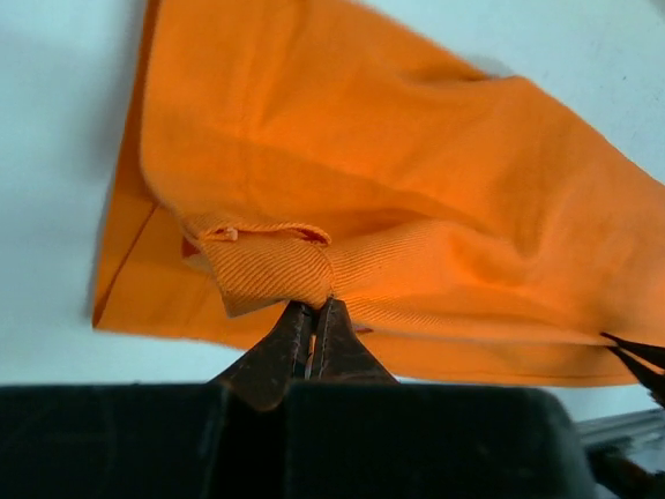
The spot at 359,259 and the spot at 31,149: which of them is farther from the lens? Format: JSON Answer: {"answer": "spot at 359,259"}
For this image, determine the depth of the spot at 53,37. Use inches. Roughly is fine. Format: JSON Answer: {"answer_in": 7}
Can you measure the spot at 116,41 to the spot at 53,37? Use inches. Roughly is fine. Format: JSON Answer: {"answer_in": 1}
I'd like the distance from the camera to the spot at 51,293. Use inches. Roughly is fine. Format: JSON Answer: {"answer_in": 8}
Could you check if the spot at 246,10 is closer to the camera than 10 inches? Format: JSON Answer: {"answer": true}
Tell me how far it is between the spot at 359,259 and the spot at 246,10. Use inches. Roughly is fine. Format: JSON Answer: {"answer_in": 5}
